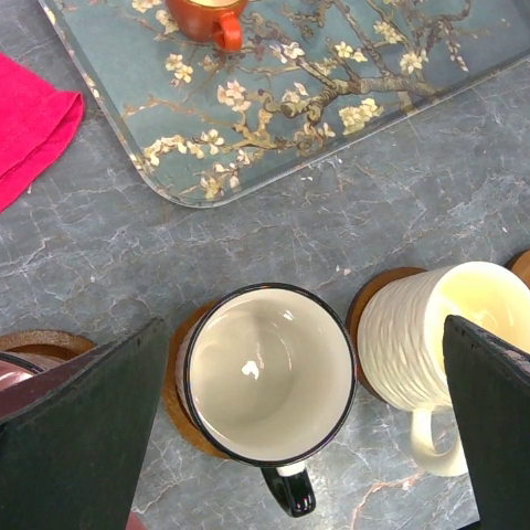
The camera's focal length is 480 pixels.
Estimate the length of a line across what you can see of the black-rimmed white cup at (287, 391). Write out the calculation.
Real size ≈ 8.8 cm
Edge pixels: (203, 317), (335, 433)
Size in pixels = √((335 − 203)² + (433 − 317)²) = 176 px
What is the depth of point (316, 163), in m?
0.381
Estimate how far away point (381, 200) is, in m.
0.394
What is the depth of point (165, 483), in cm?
30.3
